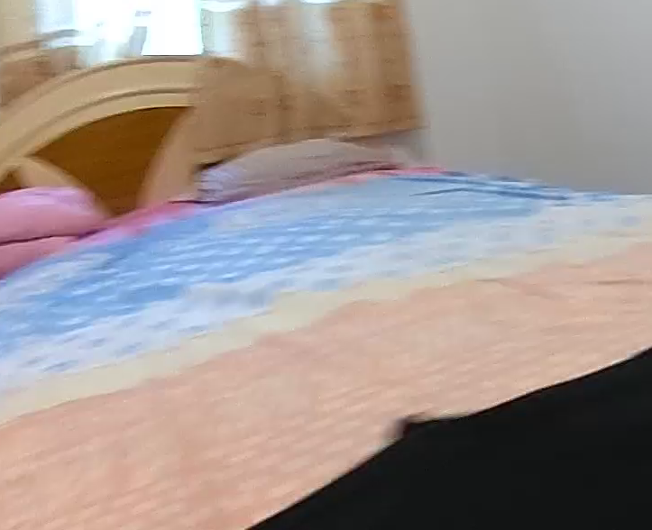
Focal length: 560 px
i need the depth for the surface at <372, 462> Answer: ~0.22 meters
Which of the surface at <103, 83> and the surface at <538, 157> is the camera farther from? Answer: the surface at <538, 157>
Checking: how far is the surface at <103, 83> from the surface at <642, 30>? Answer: ~1.75 meters
